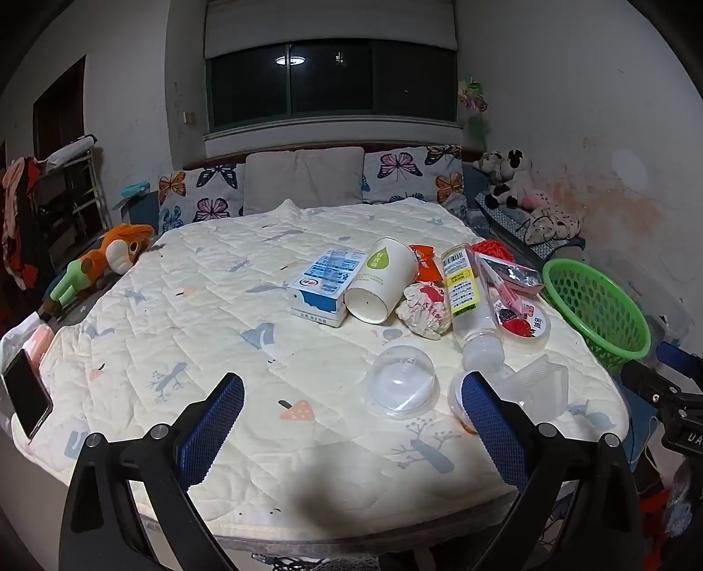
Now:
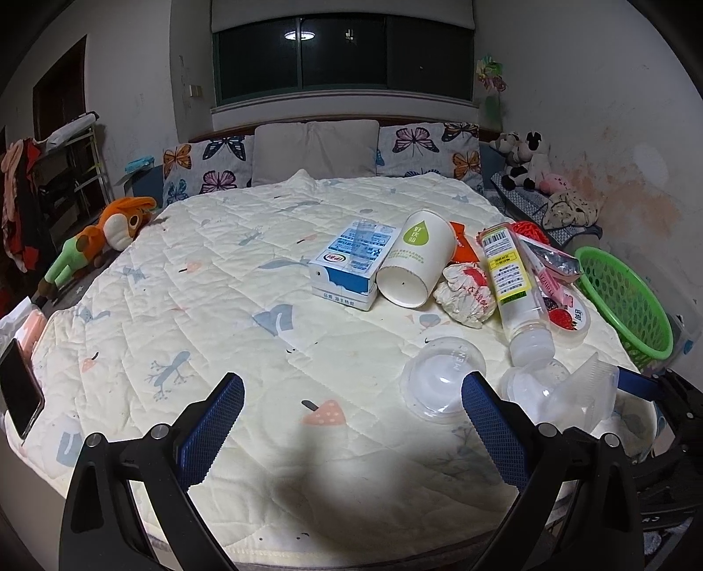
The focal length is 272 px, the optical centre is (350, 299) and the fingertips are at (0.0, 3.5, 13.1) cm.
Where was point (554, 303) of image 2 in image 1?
[512, 313]
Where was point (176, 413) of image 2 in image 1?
[175, 413]
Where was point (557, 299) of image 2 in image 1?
[516, 310]
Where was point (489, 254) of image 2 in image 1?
[447, 273]
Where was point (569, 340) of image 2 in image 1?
[529, 347]
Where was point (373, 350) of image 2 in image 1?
[341, 360]
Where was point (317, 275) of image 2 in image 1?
[294, 297]
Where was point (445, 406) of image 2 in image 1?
[401, 405]
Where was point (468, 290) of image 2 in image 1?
[422, 305]
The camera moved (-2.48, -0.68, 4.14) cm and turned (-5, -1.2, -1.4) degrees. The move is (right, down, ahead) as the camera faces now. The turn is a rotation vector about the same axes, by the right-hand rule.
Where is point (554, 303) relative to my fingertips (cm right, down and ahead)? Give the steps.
Same point in image 1: (512, 313)
Lens distortion: too large to triangulate
Depth by eye ≈ 23.7 cm
Right of the camera ≈ 22.4 cm
Down from the camera ≈ 0.4 cm
Offset = (right, down, depth) - fingertips = (22.4, 0.4, 23.7) - (0.0, 3.5, 13.1) = (22.4, -3.1, 10.6) cm
Is that point where the fingertips would close? no
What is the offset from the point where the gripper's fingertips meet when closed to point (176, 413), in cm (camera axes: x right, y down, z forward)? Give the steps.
Same point in image 1: (175, 413)
Lens distortion: significant, but it mostly cancels in the depth
With the camera's turn undone = (175, 413) rotated by (5, 1.2, 1.4) degrees = (186, 381)
Disparity in y = 381 - 413 = -32 px
Pixels from centre = 381 - 299 = 82 px
Depth = (focal length × move down - pixels from centre × move ahead) / disparity = (272 × (-0.68) - 82 × 4.14) / (-32) = (-184.96 - 339.48) / (-32) = -524.44 / (-32) = 16.4 cm
Right of the camera ≈ -13.4 cm
Down from the camera ≈ 8.8 cm
Offset = (right, down, depth) - fingertips = (-13.4, 8.8, 16.4) - (0.0, 3.5, 13.1) = (-13.4, 5.3, 3.3) cm
Is that point where the fingertips would close? no
